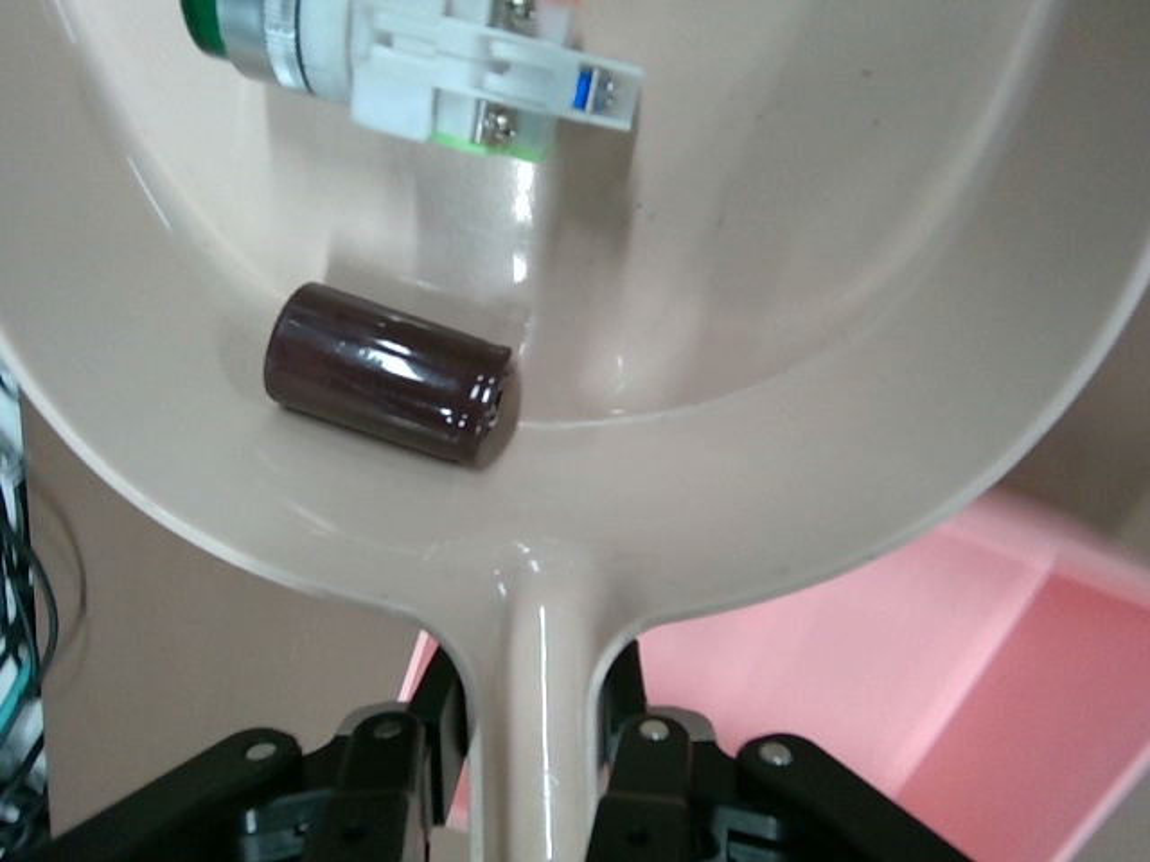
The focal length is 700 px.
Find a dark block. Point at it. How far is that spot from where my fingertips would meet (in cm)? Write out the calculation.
Where the fingertips would meet: pixel (536, 701), depth: about 16.4 cm
Dark block: pixel (390, 376), depth: about 17.0 cm
Ahead = object depth - fingertip depth = 17.0 - 16.4 = 0.6 cm
Right of the fingertips: about -3.6 cm
Down from the fingertips: about -7.8 cm
Distance = sqrt(ahead^2 + right^2 + down^2) = sqrt(0.6^2 + (-3.6)^2 + (-7.8)^2) = 8.6 cm
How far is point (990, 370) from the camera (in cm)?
13.3
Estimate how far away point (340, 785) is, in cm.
9.6
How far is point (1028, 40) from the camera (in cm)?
13.7
